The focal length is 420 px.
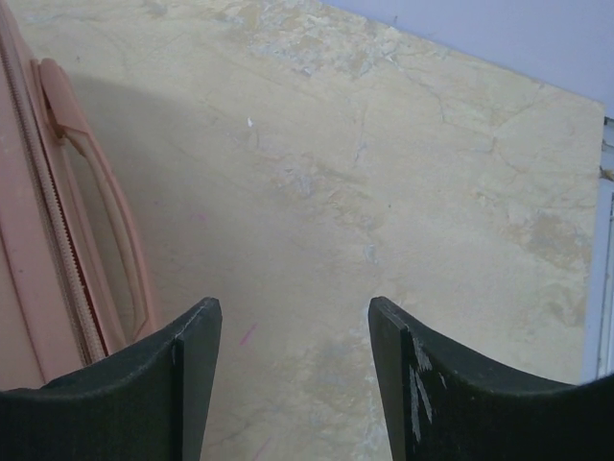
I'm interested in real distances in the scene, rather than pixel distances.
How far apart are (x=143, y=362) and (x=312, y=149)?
0.914 ft

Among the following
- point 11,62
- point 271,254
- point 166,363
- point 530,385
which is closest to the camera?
point 530,385

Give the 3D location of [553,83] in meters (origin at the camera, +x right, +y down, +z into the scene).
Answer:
(0.205, -0.122, 0.348)

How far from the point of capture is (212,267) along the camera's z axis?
0.960 ft

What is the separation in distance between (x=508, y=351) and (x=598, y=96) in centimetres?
22.3

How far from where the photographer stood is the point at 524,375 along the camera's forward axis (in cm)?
7.5

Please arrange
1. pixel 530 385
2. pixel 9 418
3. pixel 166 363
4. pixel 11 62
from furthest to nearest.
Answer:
pixel 11 62, pixel 166 363, pixel 530 385, pixel 9 418

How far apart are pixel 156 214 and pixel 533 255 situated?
0.957 ft

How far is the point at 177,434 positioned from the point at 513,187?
1.100 feet

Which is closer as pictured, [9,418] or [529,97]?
[9,418]

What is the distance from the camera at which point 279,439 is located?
0.254 meters

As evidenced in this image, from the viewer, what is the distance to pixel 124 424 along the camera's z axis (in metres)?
0.065

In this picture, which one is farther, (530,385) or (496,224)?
(496,224)

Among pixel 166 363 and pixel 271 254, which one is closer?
pixel 166 363

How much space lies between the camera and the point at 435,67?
1.239ft

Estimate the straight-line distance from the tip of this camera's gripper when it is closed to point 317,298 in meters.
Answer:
0.149

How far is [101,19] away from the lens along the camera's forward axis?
370 mm

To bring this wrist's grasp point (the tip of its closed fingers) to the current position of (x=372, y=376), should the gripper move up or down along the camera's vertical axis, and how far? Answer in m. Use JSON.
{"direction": "down", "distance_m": 0.060}

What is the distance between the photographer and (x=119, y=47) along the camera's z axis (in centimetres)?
36.0

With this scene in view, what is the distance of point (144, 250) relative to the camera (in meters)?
0.288

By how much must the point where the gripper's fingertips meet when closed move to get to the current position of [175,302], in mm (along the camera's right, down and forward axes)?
(-84, 11, 134)

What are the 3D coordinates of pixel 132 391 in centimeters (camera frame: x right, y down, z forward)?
(-2.9, 2.7, 6.9)

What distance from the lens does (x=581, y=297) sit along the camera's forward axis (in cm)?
32.1

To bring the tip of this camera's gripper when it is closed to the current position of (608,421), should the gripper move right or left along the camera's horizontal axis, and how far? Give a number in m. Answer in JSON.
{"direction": "right", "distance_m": 0.033}

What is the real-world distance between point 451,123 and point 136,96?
27.1 cm

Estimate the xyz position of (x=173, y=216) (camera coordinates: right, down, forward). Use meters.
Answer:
(-0.098, -0.010, 0.304)

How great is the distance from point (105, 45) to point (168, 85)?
7.2 centimetres
